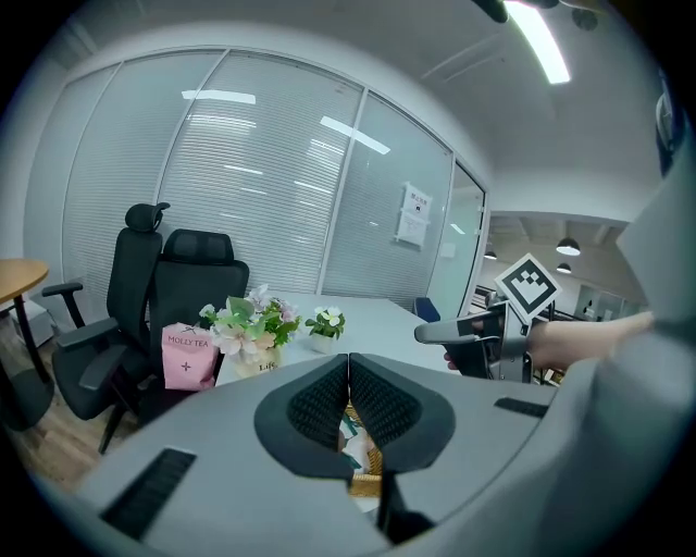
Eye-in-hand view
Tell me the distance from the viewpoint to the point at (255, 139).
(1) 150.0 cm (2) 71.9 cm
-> 2
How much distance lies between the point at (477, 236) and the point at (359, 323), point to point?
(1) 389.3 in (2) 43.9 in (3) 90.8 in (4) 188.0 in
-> 3
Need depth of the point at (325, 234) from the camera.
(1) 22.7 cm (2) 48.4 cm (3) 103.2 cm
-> 3
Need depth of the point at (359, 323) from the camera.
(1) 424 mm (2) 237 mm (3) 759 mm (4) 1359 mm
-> 3
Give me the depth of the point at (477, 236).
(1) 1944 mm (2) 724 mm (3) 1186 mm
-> 1
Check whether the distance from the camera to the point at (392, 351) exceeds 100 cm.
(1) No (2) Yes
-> 1
